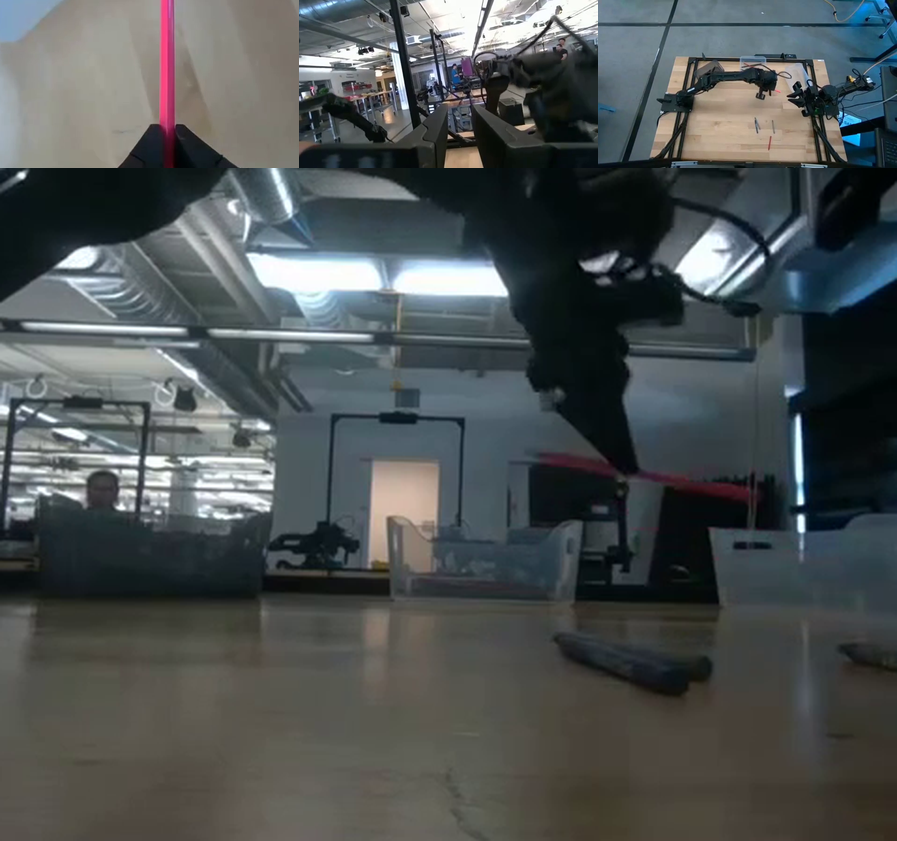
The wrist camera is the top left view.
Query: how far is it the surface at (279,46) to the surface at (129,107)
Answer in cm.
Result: 13.9 cm
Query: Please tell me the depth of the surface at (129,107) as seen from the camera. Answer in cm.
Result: 22.8 cm
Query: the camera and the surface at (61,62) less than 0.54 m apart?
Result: yes
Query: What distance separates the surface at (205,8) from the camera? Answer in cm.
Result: 21.8 cm
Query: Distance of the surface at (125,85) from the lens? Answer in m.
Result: 0.231 m
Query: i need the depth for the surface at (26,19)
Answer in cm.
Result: 25.3 cm
